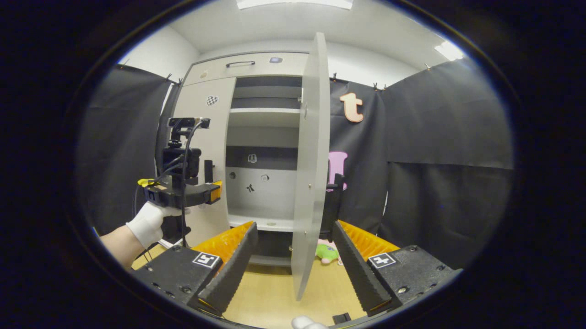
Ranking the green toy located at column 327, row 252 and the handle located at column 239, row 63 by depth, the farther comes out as the green toy.
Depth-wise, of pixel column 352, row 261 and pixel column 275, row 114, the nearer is pixel column 352, row 261.
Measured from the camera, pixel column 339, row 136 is 103.8 cm away.
